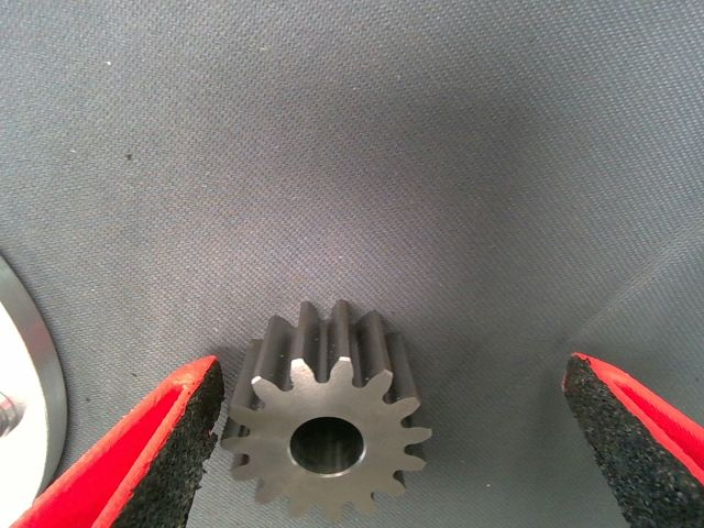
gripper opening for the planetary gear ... 1.5in.
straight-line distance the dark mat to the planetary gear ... 2.5in.
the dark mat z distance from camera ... 3.5in.
